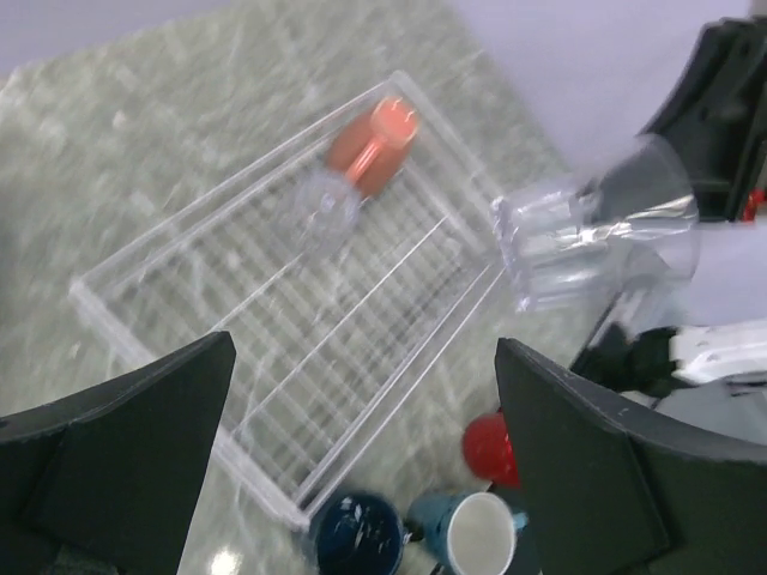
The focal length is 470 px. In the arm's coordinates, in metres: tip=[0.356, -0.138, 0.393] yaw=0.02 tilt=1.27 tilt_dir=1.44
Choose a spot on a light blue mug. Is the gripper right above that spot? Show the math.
Light blue mug: pixel (470, 527)
Spot straight below the gripper: (213, 423)
Gap right in the picture ≈ 0.254 m
Gap up in the picture ≈ -0.096 m
Picture right, in the arm's axes = (cos(yaw), sin(yaw)) = (cos(0.02), sin(0.02)) = (1.000, 0.020)
Picture up, in the arm's axes = (-sin(yaw), cos(yaw)) = (-0.020, 1.000)
Move = gap right × picture right + gap up × picture up = 0.254 × (1.000, 0.020) + (-0.096) × (-0.020, 1.000) = (0.256, -0.091) m
Target = tip + move = (0.356, -0.138) + (0.256, -0.091) = (0.612, -0.229) m
Distance to move = √(0.256² + (-0.091)²) = 0.272 m
Lined up (within 0.02 m)? 0.272 ≥ 0.02, so no
